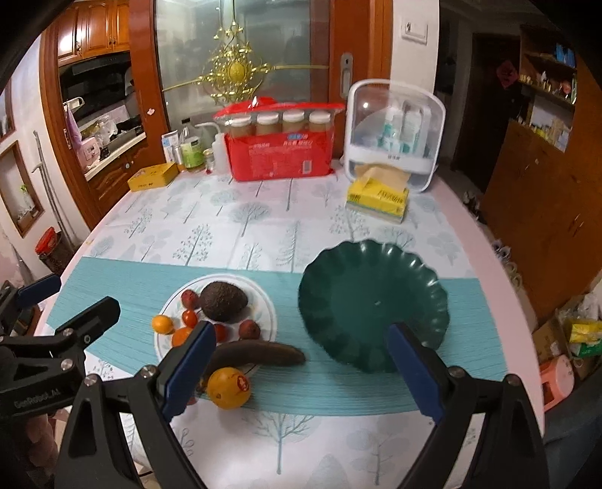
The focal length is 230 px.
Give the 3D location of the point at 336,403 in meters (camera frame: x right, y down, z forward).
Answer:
(0.043, 0.183, 0.246)

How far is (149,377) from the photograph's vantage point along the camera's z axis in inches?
2.56

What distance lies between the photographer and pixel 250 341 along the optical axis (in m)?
0.276

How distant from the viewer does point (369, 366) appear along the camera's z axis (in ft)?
0.852

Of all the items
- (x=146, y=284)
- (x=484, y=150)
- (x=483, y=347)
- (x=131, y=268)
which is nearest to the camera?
(x=483, y=347)

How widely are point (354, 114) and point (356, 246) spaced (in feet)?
1.127

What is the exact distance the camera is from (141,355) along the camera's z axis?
0.277 metres

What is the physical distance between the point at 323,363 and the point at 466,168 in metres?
3.335

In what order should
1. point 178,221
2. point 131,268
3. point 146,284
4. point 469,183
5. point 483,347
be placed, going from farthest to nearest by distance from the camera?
point 469,183 → point 178,221 → point 131,268 → point 146,284 → point 483,347

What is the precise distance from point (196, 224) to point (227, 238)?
4.25 inches

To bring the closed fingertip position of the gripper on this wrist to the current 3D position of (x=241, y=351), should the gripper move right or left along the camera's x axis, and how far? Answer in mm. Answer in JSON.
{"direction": "left", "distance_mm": 77}

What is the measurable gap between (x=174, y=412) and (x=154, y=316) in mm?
340

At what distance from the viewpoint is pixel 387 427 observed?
0.217 meters

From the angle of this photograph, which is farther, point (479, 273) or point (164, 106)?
point (164, 106)

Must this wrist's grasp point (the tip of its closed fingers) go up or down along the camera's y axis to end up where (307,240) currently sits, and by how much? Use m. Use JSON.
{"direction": "up", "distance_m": 0.073}

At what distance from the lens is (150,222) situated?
20.06 inches

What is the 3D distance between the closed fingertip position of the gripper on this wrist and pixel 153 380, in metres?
0.087

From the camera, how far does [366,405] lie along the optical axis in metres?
0.242

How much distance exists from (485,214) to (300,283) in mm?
2243

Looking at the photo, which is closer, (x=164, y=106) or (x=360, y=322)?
(x=360, y=322)

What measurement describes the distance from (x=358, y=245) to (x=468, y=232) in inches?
13.10

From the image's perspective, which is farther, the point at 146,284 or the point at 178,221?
the point at 178,221

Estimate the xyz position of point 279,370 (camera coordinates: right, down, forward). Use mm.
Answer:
(-30, 148, 280)

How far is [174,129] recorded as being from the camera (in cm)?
68.2

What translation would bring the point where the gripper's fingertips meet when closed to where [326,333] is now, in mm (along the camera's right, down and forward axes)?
(32, 65, 172)

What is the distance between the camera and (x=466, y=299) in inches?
13.44

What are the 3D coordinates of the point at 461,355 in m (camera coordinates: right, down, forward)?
(0.249, 0.151, 0.272)
